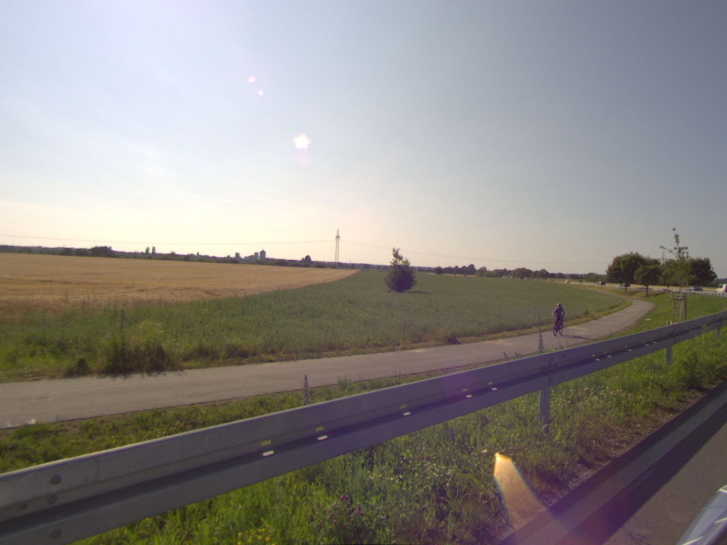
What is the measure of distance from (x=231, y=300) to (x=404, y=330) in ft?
50.0

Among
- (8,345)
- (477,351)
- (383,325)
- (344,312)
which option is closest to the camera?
(8,345)

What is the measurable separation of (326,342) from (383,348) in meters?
2.16

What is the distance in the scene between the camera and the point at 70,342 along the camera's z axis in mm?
11755

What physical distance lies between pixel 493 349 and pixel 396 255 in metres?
52.6

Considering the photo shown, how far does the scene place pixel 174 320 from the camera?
17.5 metres

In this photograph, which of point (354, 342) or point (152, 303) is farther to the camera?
point (152, 303)

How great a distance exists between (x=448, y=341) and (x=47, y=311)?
1526 cm

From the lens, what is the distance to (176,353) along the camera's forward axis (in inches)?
445

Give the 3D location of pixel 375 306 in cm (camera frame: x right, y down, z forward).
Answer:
(85, 231, 3143)

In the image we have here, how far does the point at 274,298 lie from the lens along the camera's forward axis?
3528cm

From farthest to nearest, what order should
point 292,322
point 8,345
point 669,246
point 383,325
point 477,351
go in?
point 669,246 > point 383,325 > point 292,322 > point 477,351 > point 8,345

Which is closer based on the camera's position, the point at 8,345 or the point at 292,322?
the point at 8,345

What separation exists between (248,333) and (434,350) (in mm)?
6716

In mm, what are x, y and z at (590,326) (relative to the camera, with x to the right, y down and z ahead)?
(15462, 3552, 30477)

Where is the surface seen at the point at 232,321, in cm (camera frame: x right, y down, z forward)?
(-528, 192, 1837)

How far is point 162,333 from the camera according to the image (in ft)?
43.5

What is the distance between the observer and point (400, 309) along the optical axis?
102ft

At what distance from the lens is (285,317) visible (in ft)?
69.7

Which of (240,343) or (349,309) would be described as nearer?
(240,343)

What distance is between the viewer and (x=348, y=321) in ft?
71.4

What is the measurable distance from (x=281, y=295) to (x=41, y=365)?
2923 centimetres

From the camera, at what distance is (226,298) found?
30.2m
